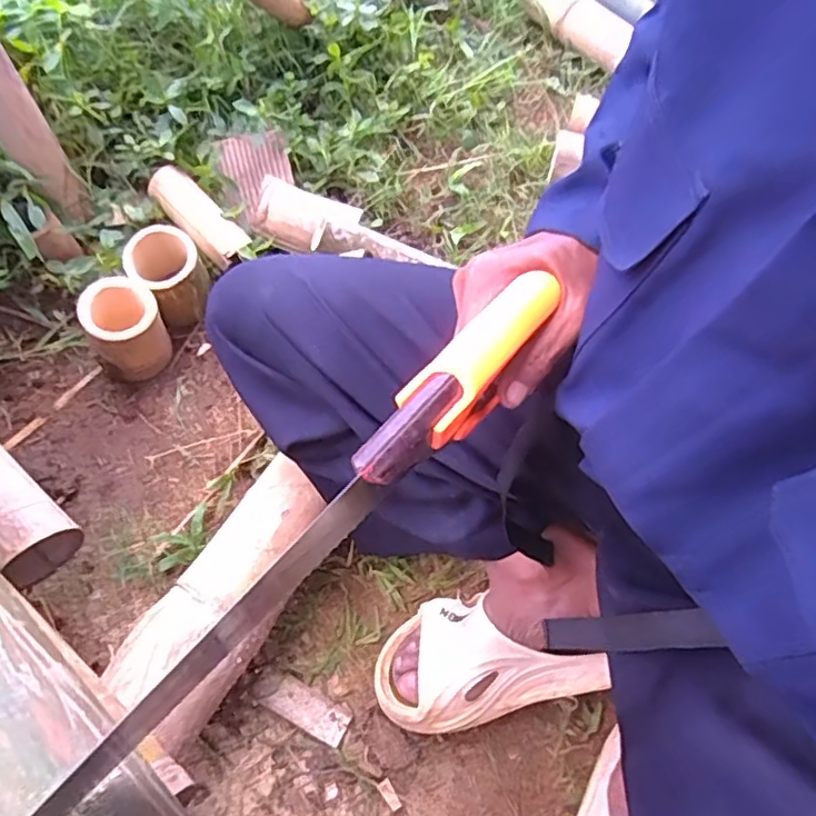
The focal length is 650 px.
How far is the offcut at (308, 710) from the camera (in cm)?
62.6
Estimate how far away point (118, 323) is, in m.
0.718
